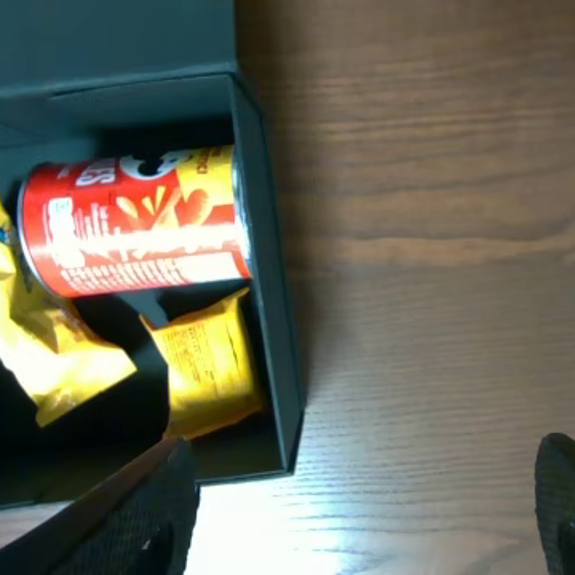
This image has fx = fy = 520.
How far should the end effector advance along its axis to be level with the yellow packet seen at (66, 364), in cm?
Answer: 15.3 cm
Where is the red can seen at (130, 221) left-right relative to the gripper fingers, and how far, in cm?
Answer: 10.3 cm left
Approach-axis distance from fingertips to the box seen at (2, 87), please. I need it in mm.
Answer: 157 mm
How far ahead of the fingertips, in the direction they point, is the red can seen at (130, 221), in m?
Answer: 0.149 m
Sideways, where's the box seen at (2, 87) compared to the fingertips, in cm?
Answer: 15.0 cm left
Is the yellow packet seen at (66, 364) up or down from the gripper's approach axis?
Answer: down
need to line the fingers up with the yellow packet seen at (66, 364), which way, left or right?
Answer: left
